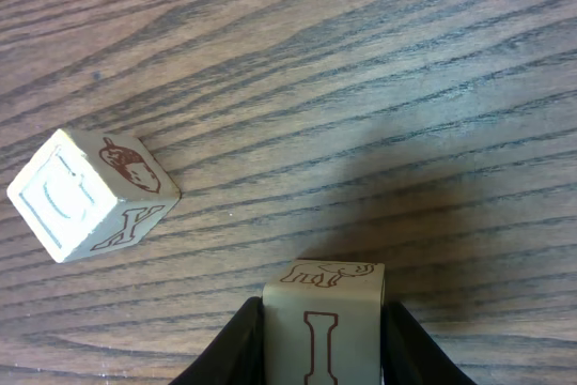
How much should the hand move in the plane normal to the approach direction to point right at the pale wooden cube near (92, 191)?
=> left 7.0 centimeters; up 3.0 centimeters
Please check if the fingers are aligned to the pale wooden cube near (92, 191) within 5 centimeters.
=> no
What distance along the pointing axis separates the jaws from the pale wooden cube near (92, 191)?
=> 1.8 centimeters
